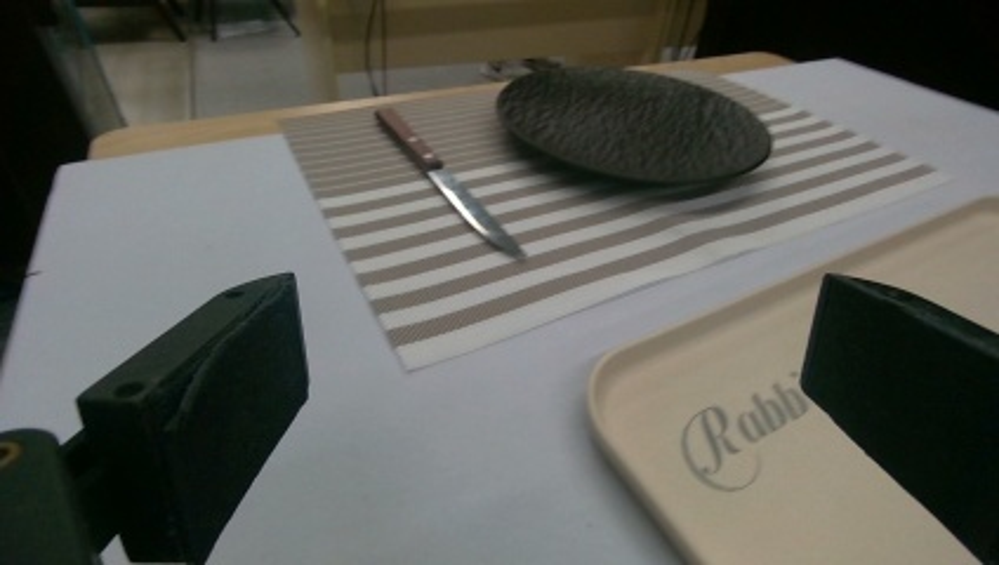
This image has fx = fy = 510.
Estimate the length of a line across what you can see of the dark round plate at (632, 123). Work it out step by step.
Real size ≈ 20.1 cm
Edges: (497, 106), (770, 145)
Size in the image = √((770 − 497)² + (145 − 106)²) = 276 px
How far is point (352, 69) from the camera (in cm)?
143.9
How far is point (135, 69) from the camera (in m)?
2.259
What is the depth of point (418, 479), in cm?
18.1
